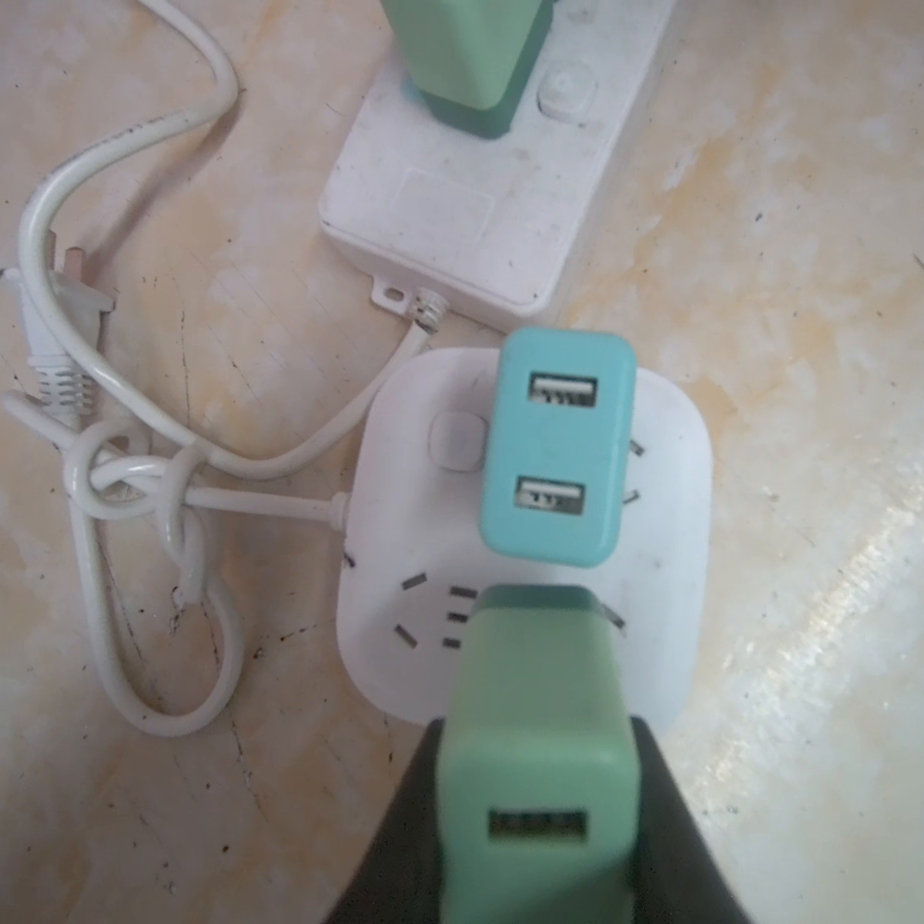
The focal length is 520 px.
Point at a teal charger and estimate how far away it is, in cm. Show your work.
Position in the image: (567, 373)
Edge pixels: (545, 560), (571, 331)
Apparent size = √((571 - 545)² + (560 - 331)²) = 230 px
Physical size ≈ 3.9 cm
Distance = focal length · physical size / apparent size = 520 · 3.9 / 230 = 8.8 cm
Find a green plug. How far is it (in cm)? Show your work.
Position in the image: (537, 755)
Edge pixels: (438, 754), (637, 754)
Apparent size = 637 - 438 = 199 px
Physical size ≈ 2.5 cm
Distance = focal length · physical size / apparent size = 520 · 2.5 / 199 = 6.5 cm
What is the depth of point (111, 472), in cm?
15.8
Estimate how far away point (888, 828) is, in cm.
14.6
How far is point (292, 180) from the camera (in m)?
0.194
